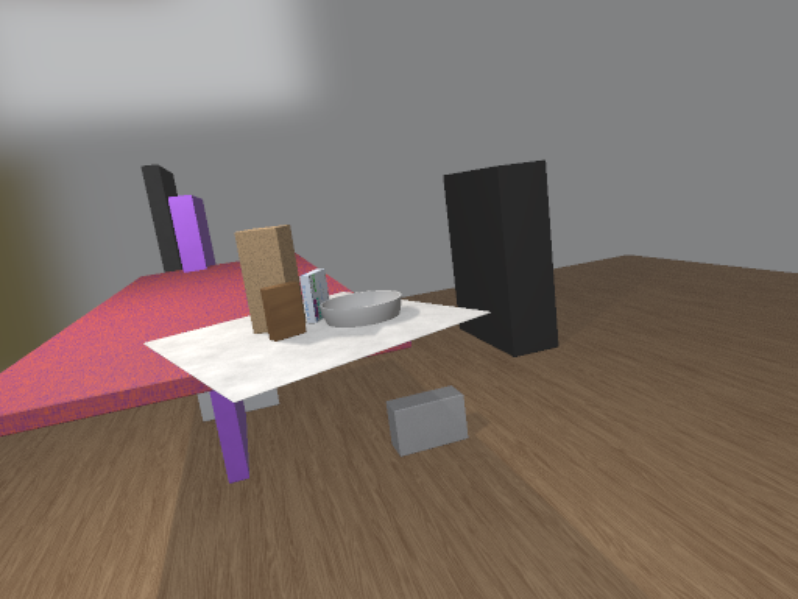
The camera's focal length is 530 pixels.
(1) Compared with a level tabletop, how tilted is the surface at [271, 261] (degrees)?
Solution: 89°
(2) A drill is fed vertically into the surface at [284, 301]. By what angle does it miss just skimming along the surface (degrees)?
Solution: 0°
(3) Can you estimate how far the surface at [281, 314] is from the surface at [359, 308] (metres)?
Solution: 0.12 m
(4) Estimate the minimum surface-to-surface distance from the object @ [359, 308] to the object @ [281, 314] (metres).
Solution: 0.04 m
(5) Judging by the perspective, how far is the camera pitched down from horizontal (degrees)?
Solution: 12°
